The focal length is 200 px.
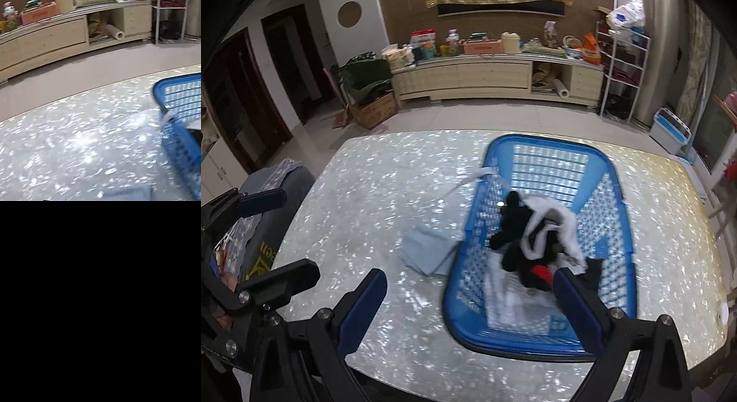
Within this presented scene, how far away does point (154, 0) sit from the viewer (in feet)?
5.354

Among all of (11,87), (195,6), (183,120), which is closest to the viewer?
(183,120)

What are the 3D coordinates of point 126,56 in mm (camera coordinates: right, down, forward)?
(207, -370, 1668)

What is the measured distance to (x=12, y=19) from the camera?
4.421ft

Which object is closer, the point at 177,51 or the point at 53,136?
the point at 53,136

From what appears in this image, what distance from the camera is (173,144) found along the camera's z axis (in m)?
0.330

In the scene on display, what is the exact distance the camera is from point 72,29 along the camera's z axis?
1.577m

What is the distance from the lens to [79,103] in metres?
0.546

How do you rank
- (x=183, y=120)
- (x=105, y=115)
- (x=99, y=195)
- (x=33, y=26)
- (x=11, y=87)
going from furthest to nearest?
(x=11, y=87), (x=33, y=26), (x=105, y=115), (x=183, y=120), (x=99, y=195)

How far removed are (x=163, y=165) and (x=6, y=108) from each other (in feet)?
4.187

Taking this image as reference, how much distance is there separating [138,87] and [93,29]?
4.637 ft

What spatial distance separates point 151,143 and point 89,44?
1461 millimetres

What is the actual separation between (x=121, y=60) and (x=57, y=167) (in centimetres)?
134.0

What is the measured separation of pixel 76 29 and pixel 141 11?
0.587 metres

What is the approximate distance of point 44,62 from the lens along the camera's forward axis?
1659mm

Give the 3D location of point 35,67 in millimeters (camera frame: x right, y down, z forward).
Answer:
(-579, -306, 1726)

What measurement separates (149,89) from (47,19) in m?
1.214

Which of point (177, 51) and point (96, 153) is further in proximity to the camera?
point (177, 51)

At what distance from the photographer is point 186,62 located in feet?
5.042

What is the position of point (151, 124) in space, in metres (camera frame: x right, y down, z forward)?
(0.116, 0.054, 0.451)

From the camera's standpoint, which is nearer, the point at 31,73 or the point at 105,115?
the point at 105,115

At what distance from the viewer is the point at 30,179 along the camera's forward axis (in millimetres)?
381

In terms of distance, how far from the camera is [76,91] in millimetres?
1368
